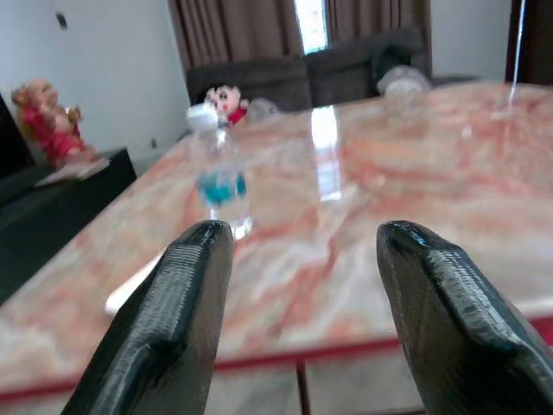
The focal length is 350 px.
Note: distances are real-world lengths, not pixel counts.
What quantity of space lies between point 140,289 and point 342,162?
0.516 meters

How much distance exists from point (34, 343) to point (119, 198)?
35.3 cm

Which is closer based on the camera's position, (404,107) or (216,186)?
(216,186)

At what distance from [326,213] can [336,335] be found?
18.4cm

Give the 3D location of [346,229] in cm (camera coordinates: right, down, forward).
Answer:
(7.2, 2.5, 36.8)

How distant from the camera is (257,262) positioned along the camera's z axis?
342 millimetres

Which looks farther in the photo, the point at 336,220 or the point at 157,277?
the point at 336,220

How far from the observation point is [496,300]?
0.060 metres

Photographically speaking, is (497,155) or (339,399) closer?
(497,155)

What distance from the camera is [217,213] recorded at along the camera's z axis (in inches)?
14.84

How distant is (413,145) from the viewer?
56.9cm

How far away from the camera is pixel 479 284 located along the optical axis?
62 millimetres

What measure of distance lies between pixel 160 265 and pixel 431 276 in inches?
2.08

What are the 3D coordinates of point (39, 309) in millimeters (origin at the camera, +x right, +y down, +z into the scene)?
(-233, 102, 339)

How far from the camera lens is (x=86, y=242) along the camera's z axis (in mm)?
463

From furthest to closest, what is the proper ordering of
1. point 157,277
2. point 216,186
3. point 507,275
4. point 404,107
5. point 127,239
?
point 404,107 > point 127,239 > point 216,186 > point 507,275 > point 157,277

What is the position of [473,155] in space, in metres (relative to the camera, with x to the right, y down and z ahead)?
(0.271, -0.070, 0.485)

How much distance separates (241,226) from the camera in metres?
0.397

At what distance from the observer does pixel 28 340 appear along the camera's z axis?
11.84 inches

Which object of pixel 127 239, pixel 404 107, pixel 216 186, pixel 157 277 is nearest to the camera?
pixel 157 277

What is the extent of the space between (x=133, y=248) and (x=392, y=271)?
0.389 meters

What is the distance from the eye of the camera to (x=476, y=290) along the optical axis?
0.061m

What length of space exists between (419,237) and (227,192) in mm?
295
